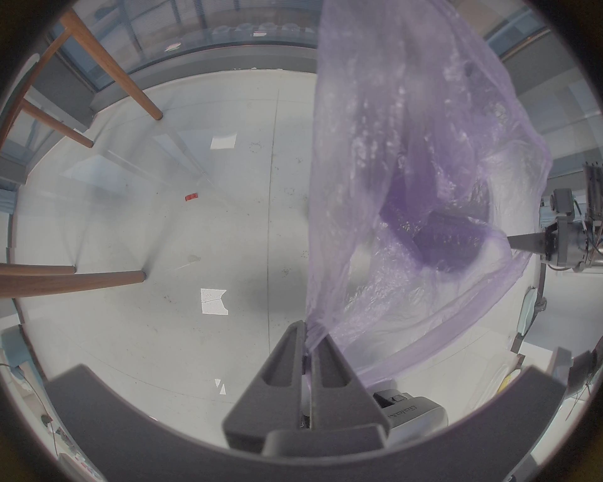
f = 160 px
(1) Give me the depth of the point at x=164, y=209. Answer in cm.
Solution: 28.8 centimetres
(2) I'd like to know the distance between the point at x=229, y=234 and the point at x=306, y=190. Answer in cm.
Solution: 18.9 centimetres
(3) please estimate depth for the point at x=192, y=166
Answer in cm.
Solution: 30.2 centimetres
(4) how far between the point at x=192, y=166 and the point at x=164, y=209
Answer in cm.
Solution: 11.5 centimetres
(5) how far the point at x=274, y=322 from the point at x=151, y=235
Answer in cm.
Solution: 33.3 centimetres
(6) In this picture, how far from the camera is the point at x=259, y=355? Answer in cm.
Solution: 30.7 centimetres
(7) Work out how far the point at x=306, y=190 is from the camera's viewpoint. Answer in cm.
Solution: 34.8 centimetres
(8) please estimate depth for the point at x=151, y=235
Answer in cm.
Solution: 28.1 centimetres
